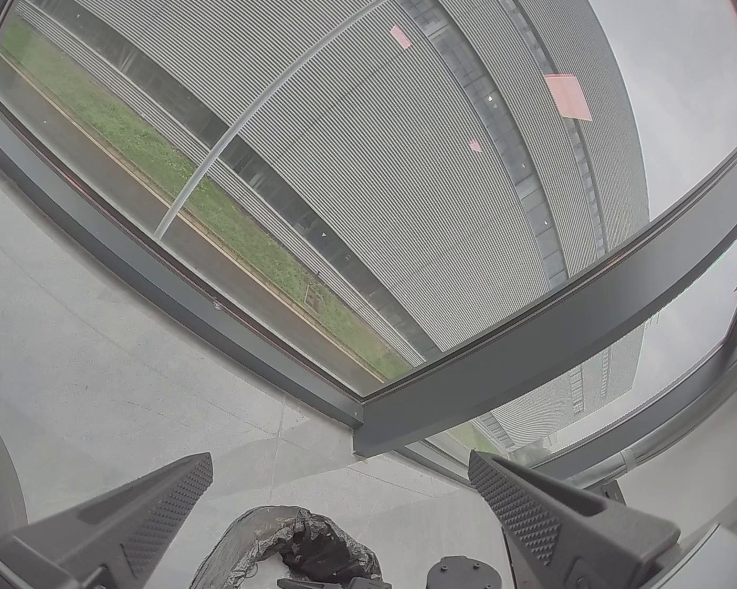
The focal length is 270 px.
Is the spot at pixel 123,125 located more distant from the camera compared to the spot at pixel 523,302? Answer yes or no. no
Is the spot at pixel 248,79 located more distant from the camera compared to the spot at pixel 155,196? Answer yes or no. no
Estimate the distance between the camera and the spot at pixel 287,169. The picture puts the spot at pixel 287,169 at a depth of 43.2 cm.
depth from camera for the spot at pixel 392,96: The camera is separated from the spot at pixel 392,96 by 38.6 cm.
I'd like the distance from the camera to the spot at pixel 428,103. The spot at pixel 428,103 has a depth from the camera of 39.6 cm.
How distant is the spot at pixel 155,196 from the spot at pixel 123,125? Taking depth into account, the spot at pixel 123,125 and the spot at pixel 155,196 are 14.9 cm apart.
